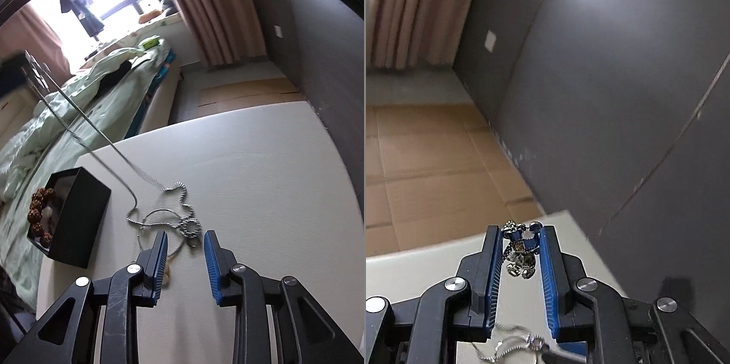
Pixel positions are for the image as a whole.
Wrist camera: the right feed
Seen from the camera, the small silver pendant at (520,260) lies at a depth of 12 cm.
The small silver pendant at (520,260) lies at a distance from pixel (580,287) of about 5 cm.
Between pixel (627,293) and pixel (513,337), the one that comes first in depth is pixel (513,337).
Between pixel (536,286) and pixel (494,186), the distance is 73 cm.
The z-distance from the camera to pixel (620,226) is 77 cm.
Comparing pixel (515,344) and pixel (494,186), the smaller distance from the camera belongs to pixel (515,344).
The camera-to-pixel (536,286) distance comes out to 32 cm.
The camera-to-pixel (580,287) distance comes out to 8 cm.
